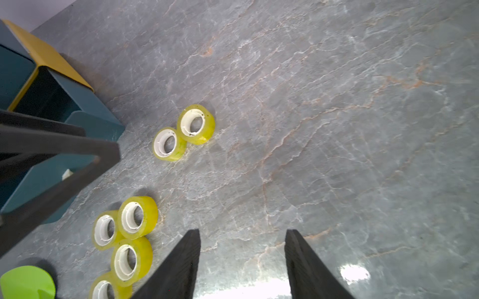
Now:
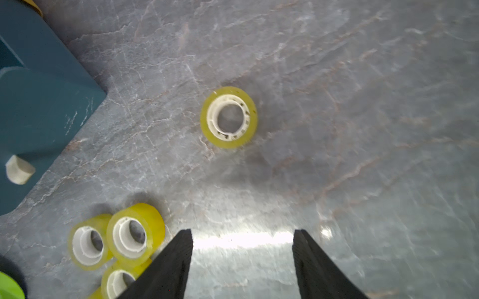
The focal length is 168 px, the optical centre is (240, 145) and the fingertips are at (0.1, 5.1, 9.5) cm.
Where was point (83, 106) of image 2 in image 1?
[110, 135]
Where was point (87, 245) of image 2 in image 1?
[104, 233]
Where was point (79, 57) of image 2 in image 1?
[111, 110]
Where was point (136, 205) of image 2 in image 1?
[138, 196]
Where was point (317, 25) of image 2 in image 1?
[243, 62]
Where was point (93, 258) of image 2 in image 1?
[107, 240]
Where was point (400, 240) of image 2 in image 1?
[322, 186]
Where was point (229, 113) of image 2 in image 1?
[197, 123]
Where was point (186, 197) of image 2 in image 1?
[172, 185]
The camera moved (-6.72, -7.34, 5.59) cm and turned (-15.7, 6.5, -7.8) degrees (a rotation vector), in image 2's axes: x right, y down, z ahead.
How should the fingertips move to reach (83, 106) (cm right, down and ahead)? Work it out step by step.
In image 1: (110, 135)
Lens distortion: small
Corrected for the turn = (110, 135) rotated by (15.7, -6.5, 7.8) degrees = (71, 60)
Parallax in y = 60 - 106 = -46 px
Pixels from centre = 60 - 145 = -85 px
Depth = (focal length · move down - pixels from centre · move ahead) / parallax = (168 · (-7.34) - (-85) · 5.59) / (-46) = (-1233.12 - (-475.15)) / (-46) = -757.97 / (-46) = 16.5 cm
Right of the camera ≈ -15.5 cm
Down from the camera ≈ -3.6 cm
Offset = (right, down, depth) - fingertips = (-15.5, -3.6, 16.5) - (0.1, 5.1, 9.5) = (-15.6, -8.7, 7.0) cm
If I closed now, would that point be between the fingertips? no
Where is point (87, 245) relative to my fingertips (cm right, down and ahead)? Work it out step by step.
In image 1: (104, 233)
Lens distortion: small
Corrected for the turn = (104, 233) rotated by (15.7, -6.5, 7.8) degrees = (75, 167)
Parallax in y = 167 - 245 = -78 px
Pixels from centre = 167 - 145 = 22 px
Depth = (focal length · move down - pixels from centre · move ahead) / parallax = (168 · (-7.34) - 22 · 5.59) / (-78) = (-1233.12 - 122.98) / (-78) = -1356.1 / (-78) = 17.4 cm
Right of the camera ≈ -15.9 cm
Down from the camera ≈ 9.7 cm
Offset = (right, down, depth) - fingertips = (-15.9, 9.7, 17.4) - (0.1, 5.1, 9.5) = (-16.0, 4.6, 7.9) cm
If I closed now, would that point be between the fingertips? no
